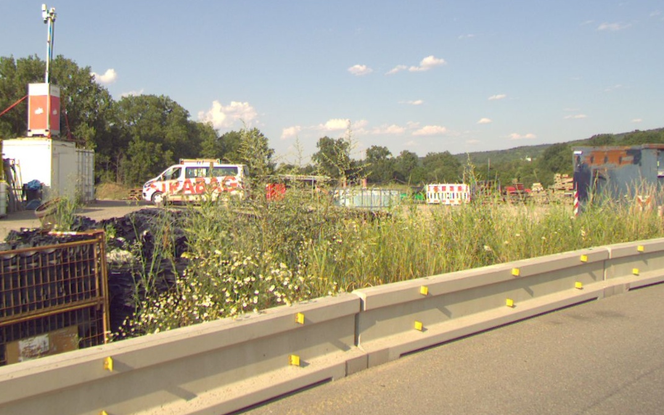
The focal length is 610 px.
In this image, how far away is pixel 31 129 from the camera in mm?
24287

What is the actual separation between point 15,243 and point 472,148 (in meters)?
6.23

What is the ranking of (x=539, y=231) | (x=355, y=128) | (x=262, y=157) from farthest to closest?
1. (x=539, y=231)
2. (x=262, y=157)
3. (x=355, y=128)

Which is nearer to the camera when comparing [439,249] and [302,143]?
[302,143]

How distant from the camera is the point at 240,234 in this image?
500cm

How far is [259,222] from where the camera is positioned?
539 centimetres

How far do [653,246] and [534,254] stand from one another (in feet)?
5.68

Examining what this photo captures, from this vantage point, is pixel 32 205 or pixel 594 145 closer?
pixel 594 145

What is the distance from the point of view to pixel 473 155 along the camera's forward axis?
8.47 meters

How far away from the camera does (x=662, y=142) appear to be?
16.8 metres

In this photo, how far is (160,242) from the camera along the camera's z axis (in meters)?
6.84

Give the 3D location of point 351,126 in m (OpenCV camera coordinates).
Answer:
(0.14, -0.63, 5.03)

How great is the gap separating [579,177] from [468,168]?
12.3 m

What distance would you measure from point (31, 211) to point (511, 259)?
63.0 feet

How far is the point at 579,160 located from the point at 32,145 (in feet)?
65.7

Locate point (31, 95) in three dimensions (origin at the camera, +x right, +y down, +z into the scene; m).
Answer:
(-12.74, -4.56, 24.12)

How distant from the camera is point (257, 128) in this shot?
566 cm

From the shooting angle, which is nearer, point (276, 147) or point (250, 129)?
point (250, 129)

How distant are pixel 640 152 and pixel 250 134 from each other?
1440cm

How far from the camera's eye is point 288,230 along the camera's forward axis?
5.31 m

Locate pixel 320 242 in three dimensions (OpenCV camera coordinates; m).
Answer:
(-0.13, 0.31, 5.84)

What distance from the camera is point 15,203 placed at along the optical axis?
67.8ft

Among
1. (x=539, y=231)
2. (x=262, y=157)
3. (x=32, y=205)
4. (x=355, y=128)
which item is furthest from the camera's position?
(x=32, y=205)
